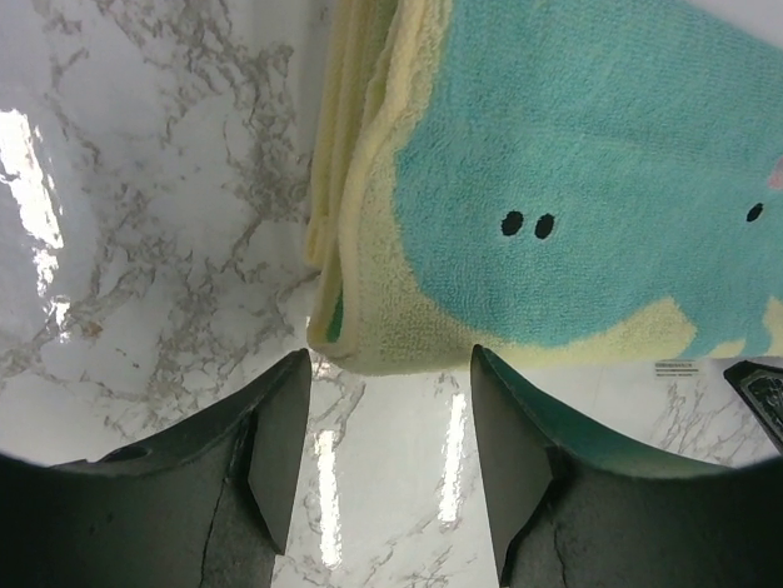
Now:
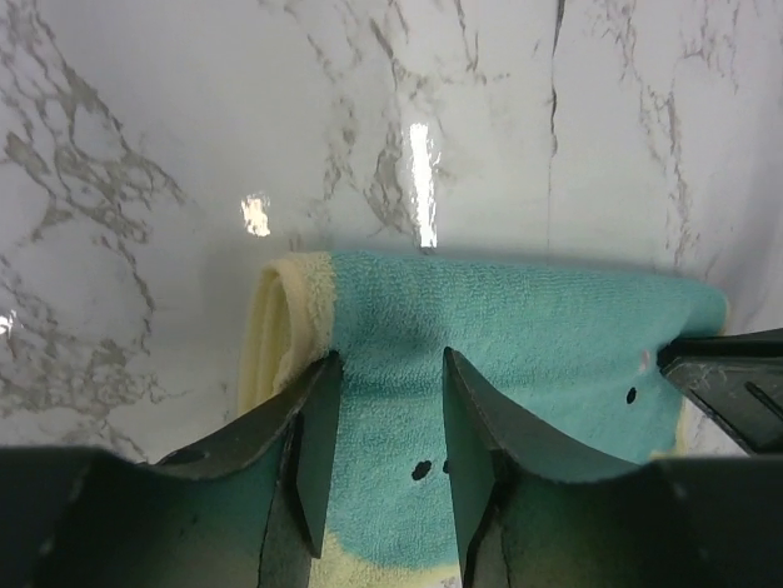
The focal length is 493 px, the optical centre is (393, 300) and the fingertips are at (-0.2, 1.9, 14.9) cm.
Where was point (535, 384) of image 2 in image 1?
[649, 144]
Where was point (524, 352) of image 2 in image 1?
[644, 94]
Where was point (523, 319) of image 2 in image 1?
[650, 39]
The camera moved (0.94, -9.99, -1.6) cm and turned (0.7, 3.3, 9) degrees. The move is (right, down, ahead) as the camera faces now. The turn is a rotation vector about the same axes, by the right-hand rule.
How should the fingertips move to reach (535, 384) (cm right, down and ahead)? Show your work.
In image 1: (649, 144)
Lens distortion: small
Without the rotation = (649, 144) rotated by (-0.7, -3.3, -9) degrees = (587, 120)
Parallax in y = 120 - 384 = -264 px
Pixels from centre = 120 - 300 = -180 px
Depth = (focal length · move down - pixels from centre · move ahead) / parallax = (493 · (-9.99) - (-180) · (-1.6)) / (-264) = (-4925.07 - 288) / (-264) = -5213.07 / (-264) = 19.7 cm
Right of the camera = (x - centre x) · depth / focal length = (535 - 393) · 19.7 / 493 = 5.7 cm
Down from the camera = (y - centre y) · depth / focal length = (384 - 300) · 19.7 / 493 = 3.4 cm
From the fingertips = (right, down, depth) - fingertips = (5.7, 3.4, 19.7) - (-0.2, 1.9, 14.9) = (5.9, 1.5, 4.8) cm
Between the fingers? no
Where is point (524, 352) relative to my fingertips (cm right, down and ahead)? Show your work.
In image 1: (644, 94)
Lens distortion: small
Without the rotation = (644, 94) rotated by (-0.7, -3.3, -9) degrees = (575, 73)
Parallax in y = 73 - 352 = -279 px
Pixels from centre = 73 - 300 = -227 px
Depth = (focal length · move down - pixels from centre · move ahead) / parallax = (493 · (-9.99) - (-227) · (-1.6)) / (-279) = (-4925.07 - 363.2) / (-279) = -5288.27 / (-279) = 19.0 cm
Right of the camera = (x - centre x) · depth / focal length = (524 - 393) · 19.0 / 493 = 5.0 cm
Down from the camera = (y - centre y) · depth / focal length = (352 - 300) · 19.0 / 493 = 2.0 cm
From the fingertips = (right, down, depth) - fingertips = (5.0, 2.0, 19.0) - (-0.2, 1.9, 14.9) = (5.2, 0.1, 4.1) cm
Between the fingers? no
